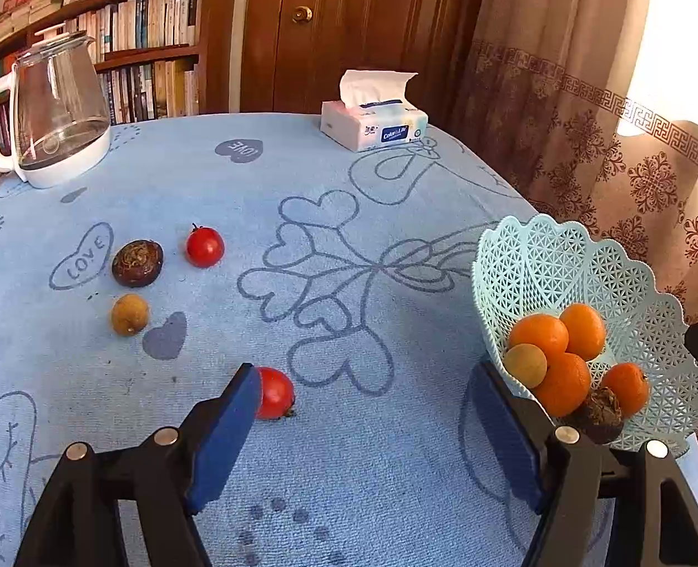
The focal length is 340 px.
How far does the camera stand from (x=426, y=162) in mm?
415

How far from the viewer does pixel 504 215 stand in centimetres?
34.7

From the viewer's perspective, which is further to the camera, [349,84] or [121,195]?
[349,84]

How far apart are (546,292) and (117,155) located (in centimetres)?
52.0

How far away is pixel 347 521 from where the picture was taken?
0.435 ft

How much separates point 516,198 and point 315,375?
0.343 meters

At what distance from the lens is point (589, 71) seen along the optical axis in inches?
23.67

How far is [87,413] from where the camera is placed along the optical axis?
0.472 ft

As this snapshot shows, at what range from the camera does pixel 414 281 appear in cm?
25.7

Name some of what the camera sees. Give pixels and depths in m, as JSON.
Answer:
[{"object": "dark brown fruit", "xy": [600, 412], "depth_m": 0.151}, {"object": "bookshelf", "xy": [146, 36], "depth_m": 0.754}, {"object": "tissue box", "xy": [374, 125], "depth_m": 0.402}, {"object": "red fruit", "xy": [275, 393], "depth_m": 0.158}, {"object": "pale green lattice basket", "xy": [565, 264], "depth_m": 0.258}, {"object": "tan longan", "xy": [130, 315], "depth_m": 0.179}]

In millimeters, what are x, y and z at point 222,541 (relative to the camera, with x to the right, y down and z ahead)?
(-59, 118, 115)

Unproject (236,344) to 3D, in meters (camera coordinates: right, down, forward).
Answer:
(-0.069, 0.037, 0.199)

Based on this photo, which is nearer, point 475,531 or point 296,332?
point 475,531

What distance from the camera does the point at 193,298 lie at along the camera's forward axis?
218 millimetres

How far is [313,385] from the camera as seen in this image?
18.6 centimetres

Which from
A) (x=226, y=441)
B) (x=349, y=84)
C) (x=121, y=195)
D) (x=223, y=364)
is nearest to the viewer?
(x=226, y=441)

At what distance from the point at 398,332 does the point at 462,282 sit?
8.1 cm

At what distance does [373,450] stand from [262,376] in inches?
2.67
